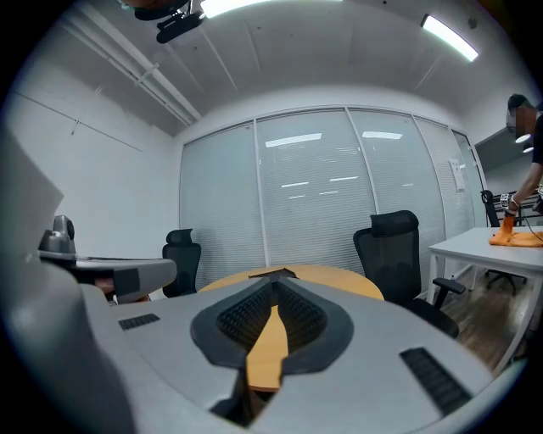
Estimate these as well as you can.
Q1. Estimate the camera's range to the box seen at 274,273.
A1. approx. 747 millimeters

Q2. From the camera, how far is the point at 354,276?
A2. approx. 666 millimeters

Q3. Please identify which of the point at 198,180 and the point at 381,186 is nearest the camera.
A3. the point at 381,186

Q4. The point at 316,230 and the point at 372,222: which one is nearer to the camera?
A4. the point at 372,222

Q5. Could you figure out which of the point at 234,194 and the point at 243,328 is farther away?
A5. the point at 234,194

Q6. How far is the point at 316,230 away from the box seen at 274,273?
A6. approx. 571 millimeters

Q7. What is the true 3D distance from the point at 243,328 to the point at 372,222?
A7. approx. 874 millimeters

